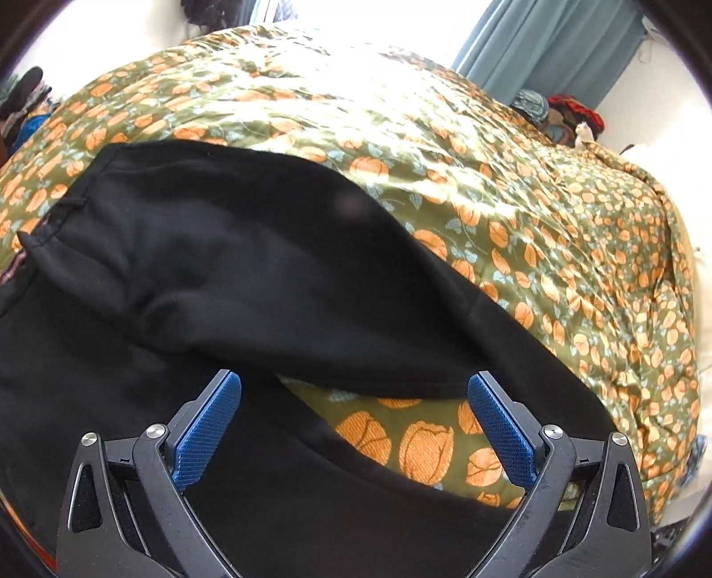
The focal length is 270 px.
Question: Determine whether the point at (330, 492) is positioned at a distance of less than 0.27 metres from the camera.
Answer: yes

Question: What's the camera depth reading for the point at (568, 331)? Answer in meters.
Answer: ~0.319 metres

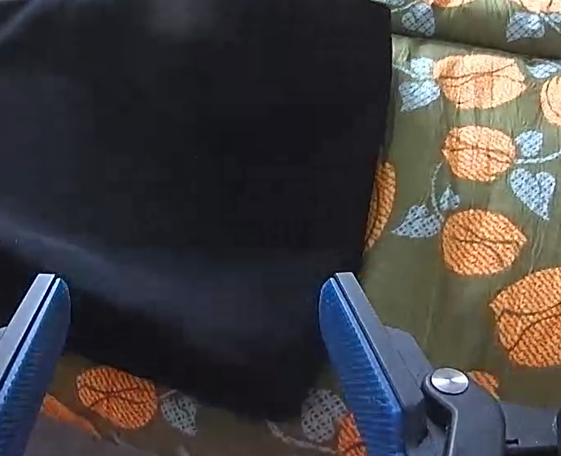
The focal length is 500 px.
Question: Determine whether the point at (3, 236) is positioned at a distance of less than 0.29 metres from the camera.
Answer: yes

Question: What's the camera depth reading for the point at (18, 224)? Answer in meters.
Answer: ~0.177 metres

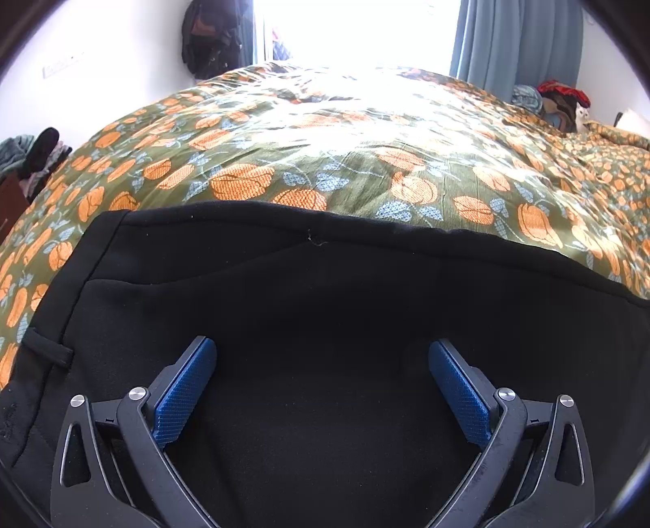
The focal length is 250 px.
Question: Determine whether the point at (499, 102) is positioned at a distance of less than 0.45 metres from the camera.
Answer: no

Question: What's the camera depth reading for the point at (352, 167)? Answer in meters.
Answer: ~0.171 metres

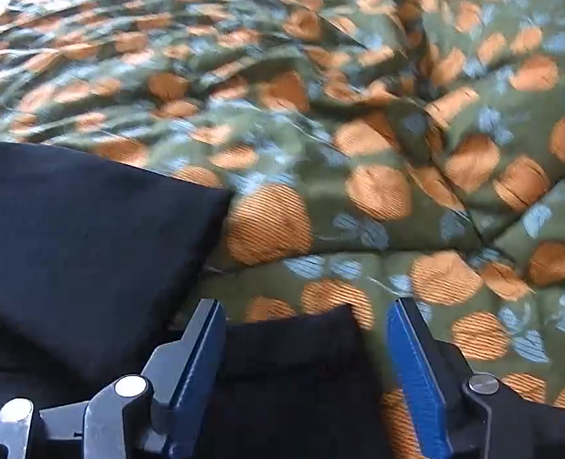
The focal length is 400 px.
Question: Determine whether the point at (286, 27) is positioned at a distance of less than 0.93 metres from the camera.
Answer: yes

Question: What's the camera depth reading for the point at (307, 100)? Answer in meters.
Answer: ~0.326 metres

